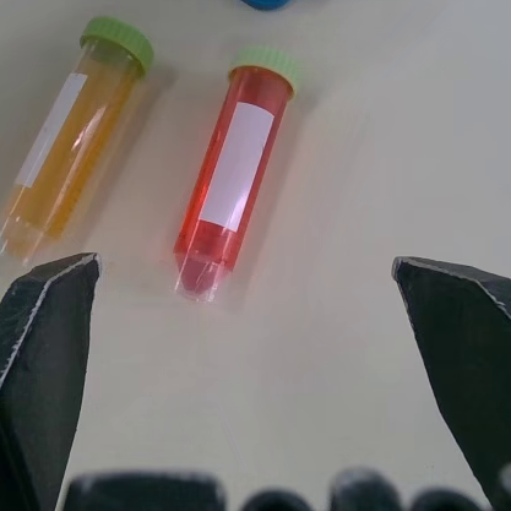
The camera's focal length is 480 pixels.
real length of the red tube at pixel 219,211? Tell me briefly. 10.9 cm, roughly.
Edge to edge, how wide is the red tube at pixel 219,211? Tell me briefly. Something like 2.6 cm.
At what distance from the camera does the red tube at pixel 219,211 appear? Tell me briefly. Its depth is about 20.8 cm.
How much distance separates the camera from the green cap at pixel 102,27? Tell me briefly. Depth: 22.4 cm.
